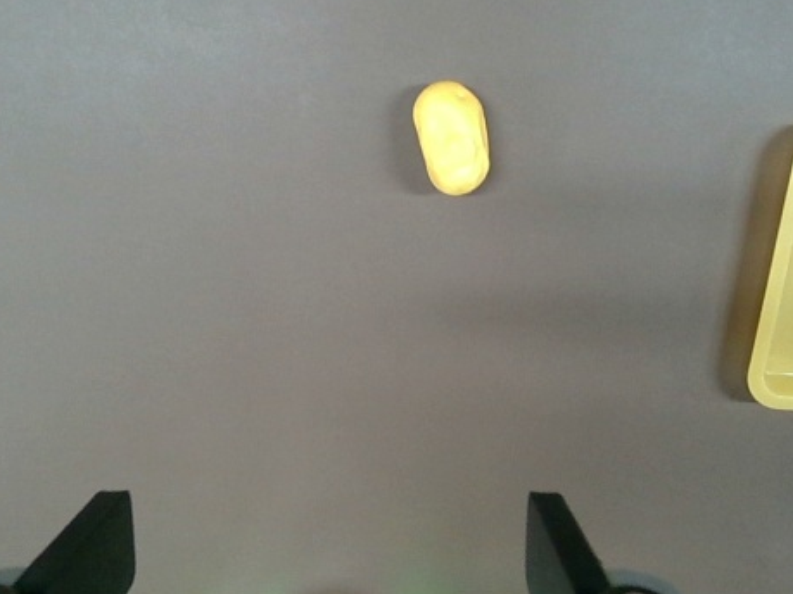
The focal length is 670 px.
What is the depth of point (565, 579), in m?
0.118
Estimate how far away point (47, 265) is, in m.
0.632
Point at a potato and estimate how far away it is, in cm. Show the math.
Pixel: (451, 139)
Opposite edges: (440, 82), (468, 194)
Size in pixels = sqrt((468 - 440)^2 + (194 - 82)^2) = 115 px
Physical size ≈ 9.4 cm
Depth = focal length * physical size / size in pixels = 670 * 9.4 / 115 = 54.8 cm
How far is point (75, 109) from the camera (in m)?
0.592
